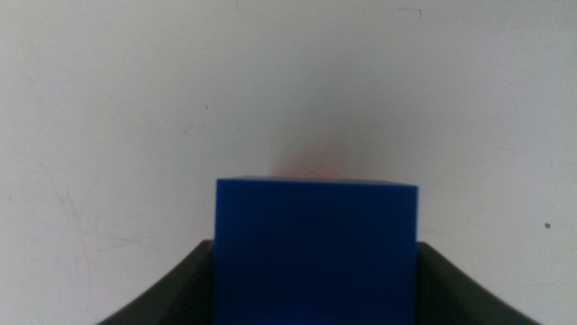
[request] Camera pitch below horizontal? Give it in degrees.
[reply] 86
